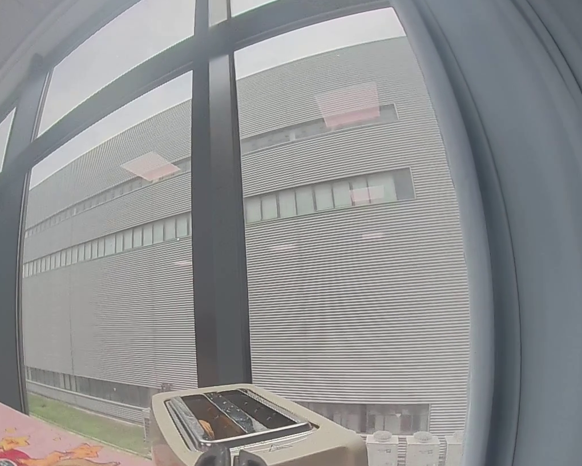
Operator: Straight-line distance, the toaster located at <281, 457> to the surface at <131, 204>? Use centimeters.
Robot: 107.9
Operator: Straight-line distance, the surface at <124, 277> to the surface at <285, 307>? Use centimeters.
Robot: 63.3
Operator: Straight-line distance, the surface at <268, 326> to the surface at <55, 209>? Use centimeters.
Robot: 126.3
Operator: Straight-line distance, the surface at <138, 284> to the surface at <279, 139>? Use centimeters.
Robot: 65.7
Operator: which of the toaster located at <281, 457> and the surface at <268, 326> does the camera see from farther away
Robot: surface at <268, 326>
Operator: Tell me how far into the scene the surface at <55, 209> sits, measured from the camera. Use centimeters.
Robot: 119.6
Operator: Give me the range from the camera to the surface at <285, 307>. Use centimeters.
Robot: 70.8
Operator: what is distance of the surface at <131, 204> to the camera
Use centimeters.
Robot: 100.9
